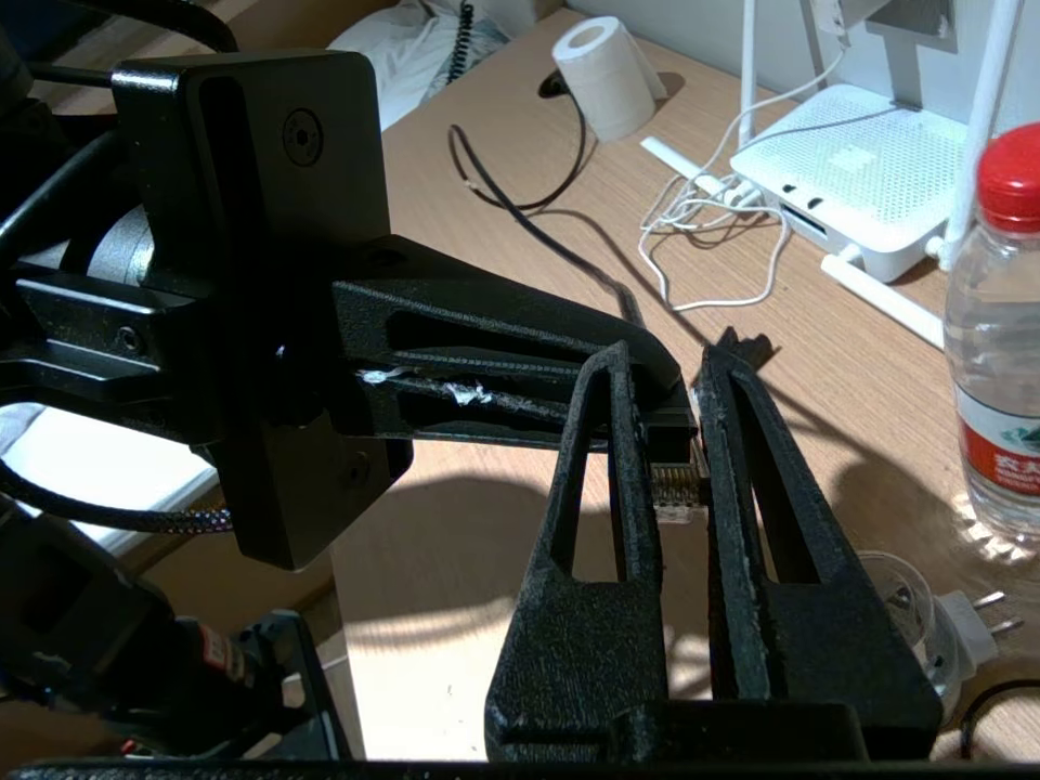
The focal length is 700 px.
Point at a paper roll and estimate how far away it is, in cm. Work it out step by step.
Position in the image: (601, 76)
Edges: (574, 97), (646, 56)
Span in the image = √((646 − 574)² + (97 − 56)²) = 83 px
Physical span ≈ 8.3 cm
Distance = focal length × physical span / span in the image = 700 × 8.3 / 83 = 70.0 cm
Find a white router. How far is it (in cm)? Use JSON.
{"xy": [855, 180], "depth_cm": 50.0}
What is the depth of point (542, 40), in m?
0.98
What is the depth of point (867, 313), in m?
0.46
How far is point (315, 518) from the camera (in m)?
0.18
